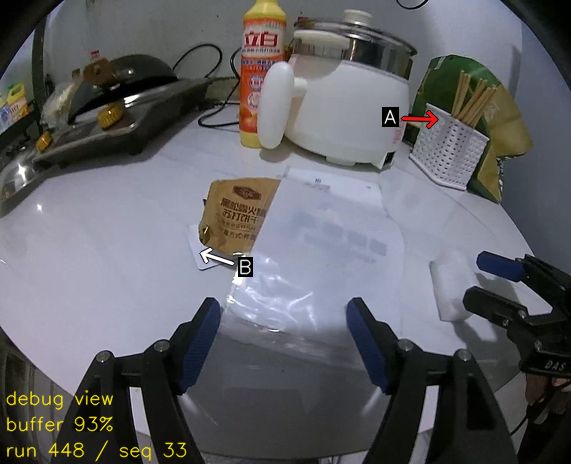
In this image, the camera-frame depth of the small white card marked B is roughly 15.7cm.
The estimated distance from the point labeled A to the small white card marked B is 37.9cm.
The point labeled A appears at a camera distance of 24.5cm.
